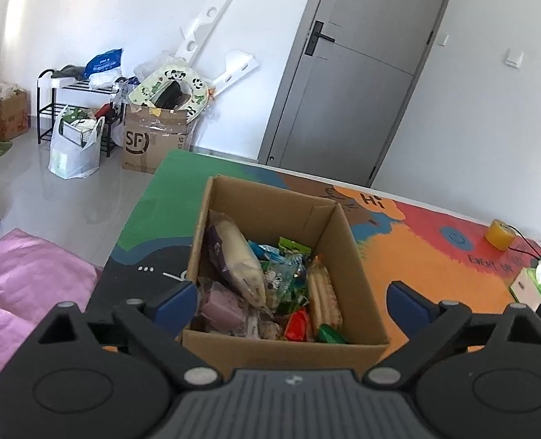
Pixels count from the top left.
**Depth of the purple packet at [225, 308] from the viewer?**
24.7 cm.

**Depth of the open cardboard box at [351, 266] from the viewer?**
30.1 cm.

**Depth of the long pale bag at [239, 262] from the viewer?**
27.8 cm.

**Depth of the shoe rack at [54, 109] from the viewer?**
171.4 cm.

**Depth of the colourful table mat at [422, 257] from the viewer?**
51.3 cm.

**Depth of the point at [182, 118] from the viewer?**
159.4 cm.

